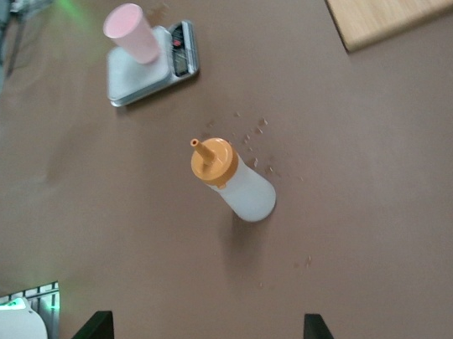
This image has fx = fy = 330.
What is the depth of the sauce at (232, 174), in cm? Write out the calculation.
Physical span ≈ 4.7 cm
Opposite edges: (216, 191), (244, 163)
Apparent span = √((244 - 216)² + (191 - 163)²) = 40 px
Depth = focal length · physical span / apparent span = 330 · 4.7 / 40 = 38.8 cm
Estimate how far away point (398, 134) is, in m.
0.46
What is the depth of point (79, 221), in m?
0.64
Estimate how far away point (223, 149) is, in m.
0.34
